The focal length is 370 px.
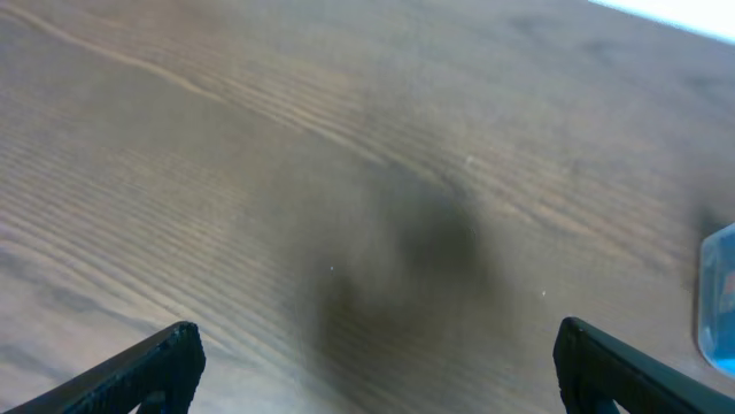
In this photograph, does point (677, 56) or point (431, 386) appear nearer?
point (431, 386)

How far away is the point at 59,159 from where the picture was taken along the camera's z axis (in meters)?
0.29

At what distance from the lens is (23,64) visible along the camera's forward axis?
0.34 metres

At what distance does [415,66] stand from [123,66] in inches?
10.97

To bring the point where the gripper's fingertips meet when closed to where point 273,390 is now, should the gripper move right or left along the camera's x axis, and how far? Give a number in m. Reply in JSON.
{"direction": "left", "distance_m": 0.059}

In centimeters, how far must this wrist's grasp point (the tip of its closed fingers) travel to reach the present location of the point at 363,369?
16.0

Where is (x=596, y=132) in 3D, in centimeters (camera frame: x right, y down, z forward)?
(21.5, -7.1, 35.1)

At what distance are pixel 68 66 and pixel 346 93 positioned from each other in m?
0.26

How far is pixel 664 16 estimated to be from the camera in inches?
17.56

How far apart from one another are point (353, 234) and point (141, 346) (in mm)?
209

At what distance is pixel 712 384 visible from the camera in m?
0.25

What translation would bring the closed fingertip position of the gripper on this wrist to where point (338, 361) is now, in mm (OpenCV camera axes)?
(-20, 66, 145)

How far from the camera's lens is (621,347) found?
7.4cm

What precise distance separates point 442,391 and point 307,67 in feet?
0.99

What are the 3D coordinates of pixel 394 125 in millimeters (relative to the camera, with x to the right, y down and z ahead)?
(22, -74, 336)

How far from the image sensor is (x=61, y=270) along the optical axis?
0.26 metres

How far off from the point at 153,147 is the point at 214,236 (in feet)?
0.33

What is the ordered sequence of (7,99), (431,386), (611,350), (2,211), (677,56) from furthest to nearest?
(677,56), (7,99), (2,211), (431,386), (611,350)

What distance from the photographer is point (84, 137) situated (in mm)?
307

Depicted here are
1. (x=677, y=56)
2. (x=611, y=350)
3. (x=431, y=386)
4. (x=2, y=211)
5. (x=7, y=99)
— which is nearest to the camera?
(x=611, y=350)

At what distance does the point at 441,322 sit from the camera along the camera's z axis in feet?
0.84

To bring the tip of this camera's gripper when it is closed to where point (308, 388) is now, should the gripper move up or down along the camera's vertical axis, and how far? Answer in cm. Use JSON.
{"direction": "down", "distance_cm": 7.9}

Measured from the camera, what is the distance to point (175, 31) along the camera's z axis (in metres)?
0.37

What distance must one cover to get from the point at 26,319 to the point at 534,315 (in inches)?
13.38

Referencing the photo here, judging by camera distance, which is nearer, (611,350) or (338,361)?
(611,350)

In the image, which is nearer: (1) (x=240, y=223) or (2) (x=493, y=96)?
(1) (x=240, y=223)

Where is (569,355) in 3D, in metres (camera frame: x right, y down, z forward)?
(0.047, 0.035, 0.088)
